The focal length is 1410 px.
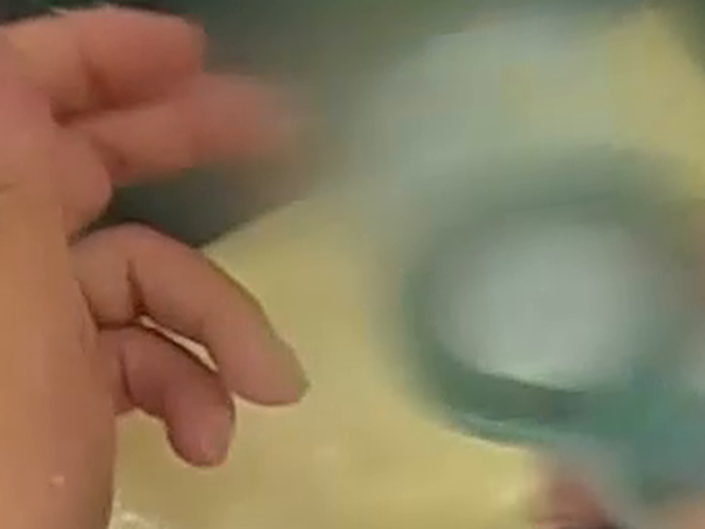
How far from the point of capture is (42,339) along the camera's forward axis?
22.3 cm

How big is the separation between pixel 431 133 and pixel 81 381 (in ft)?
0.533

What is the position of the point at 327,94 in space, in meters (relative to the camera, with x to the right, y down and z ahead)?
(-0.007, -0.045, 0.371)

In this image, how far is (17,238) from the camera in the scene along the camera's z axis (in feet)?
0.732

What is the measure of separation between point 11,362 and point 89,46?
0.079 m

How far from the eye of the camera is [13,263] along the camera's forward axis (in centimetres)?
22.2

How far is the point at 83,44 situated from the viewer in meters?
0.273

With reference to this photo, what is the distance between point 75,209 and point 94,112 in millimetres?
22

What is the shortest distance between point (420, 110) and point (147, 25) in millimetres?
111

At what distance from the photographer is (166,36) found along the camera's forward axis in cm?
28.4

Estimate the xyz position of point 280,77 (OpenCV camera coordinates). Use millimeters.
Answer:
(-19, -49, 372)

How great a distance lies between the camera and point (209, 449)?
27.4 cm

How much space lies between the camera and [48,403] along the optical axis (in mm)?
223

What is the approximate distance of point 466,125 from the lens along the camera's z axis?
371 millimetres

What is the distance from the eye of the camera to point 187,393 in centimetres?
27.7

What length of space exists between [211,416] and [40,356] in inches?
2.32

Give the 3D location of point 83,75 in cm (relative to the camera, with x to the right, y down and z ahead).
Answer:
(-5.3, -3.7, 27.5)

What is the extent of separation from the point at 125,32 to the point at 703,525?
150 millimetres
